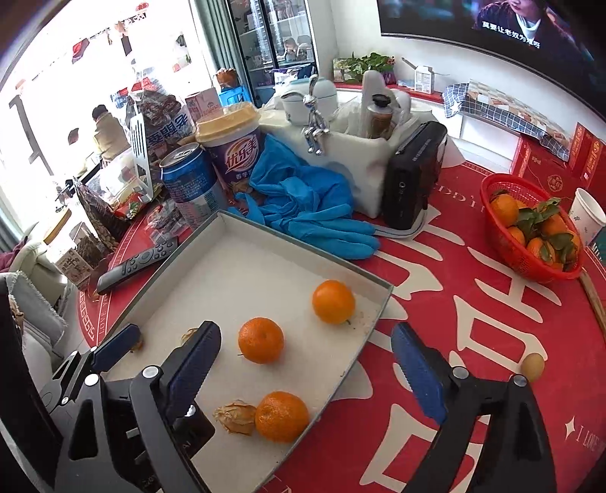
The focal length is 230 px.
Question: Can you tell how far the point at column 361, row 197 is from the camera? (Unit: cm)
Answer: ~24.0 cm

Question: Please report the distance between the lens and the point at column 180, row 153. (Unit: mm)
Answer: ~227 mm

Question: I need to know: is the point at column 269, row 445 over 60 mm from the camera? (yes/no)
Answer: yes

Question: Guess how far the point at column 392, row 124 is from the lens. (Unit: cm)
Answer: ~19.8 cm

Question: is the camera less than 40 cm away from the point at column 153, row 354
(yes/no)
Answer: yes

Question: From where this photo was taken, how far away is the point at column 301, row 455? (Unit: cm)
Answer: ~12.8 cm

